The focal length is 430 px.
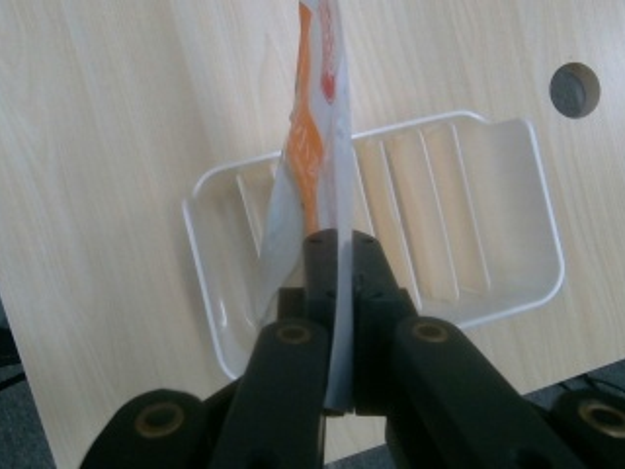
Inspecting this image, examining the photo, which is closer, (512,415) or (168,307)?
(512,415)

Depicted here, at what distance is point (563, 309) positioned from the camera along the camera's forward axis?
0.385 metres

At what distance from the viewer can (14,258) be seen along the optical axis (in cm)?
32.1

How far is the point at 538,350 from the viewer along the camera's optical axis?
0.384 meters

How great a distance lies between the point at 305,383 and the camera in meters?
0.061

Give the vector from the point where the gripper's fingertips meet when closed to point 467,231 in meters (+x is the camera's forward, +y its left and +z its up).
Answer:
(0.193, -0.105, 0.009)

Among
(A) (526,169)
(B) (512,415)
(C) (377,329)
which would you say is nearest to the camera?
(B) (512,415)

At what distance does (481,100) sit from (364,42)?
0.112m

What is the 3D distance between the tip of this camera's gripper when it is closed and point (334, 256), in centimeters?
1.6

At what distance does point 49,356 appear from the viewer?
32.7 cm

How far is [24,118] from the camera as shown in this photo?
0.320 meters

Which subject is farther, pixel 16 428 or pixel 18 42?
pixel 16 428

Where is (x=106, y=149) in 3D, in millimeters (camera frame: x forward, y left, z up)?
(329, 163, 67)

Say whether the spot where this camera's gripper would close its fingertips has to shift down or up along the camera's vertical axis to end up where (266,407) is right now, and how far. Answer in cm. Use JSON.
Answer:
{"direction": "down", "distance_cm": 1.6}

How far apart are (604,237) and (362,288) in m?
0.395

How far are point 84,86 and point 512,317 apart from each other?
1.330ft

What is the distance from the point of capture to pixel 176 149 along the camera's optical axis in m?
0.336

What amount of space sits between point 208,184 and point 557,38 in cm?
32.8

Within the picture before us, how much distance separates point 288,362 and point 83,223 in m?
0.318

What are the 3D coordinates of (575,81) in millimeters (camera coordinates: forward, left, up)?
(388, -236, 138)

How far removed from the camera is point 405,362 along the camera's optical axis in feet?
0.221

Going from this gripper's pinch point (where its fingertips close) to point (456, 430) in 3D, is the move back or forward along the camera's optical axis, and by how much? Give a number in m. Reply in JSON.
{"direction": "back", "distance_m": 0.060}

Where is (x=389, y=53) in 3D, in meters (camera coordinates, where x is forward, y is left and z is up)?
(0.355, -0.064, 0.151)

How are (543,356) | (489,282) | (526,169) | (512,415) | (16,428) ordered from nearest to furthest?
(512,415), (526,169), (489,282), (543,356), (16,428)

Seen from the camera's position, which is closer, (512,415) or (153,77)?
(512,415)

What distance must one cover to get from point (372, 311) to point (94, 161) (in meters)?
0.316

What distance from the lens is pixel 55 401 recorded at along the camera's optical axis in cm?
32.8
